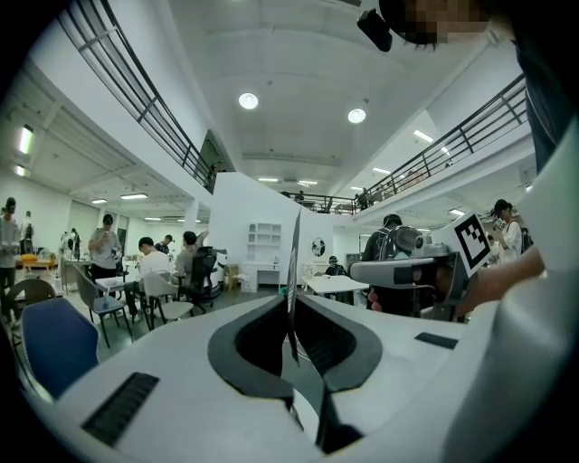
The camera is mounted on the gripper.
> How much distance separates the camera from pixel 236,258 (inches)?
Around 169.7 inches.
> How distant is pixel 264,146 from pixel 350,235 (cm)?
Close to 698.2 centimetres.
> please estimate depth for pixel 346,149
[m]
The depth is 6.638 metres.
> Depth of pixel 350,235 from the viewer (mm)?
7485 millimetres, roughly.
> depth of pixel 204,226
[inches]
279.8 inches.
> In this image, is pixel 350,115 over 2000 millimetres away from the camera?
Yes
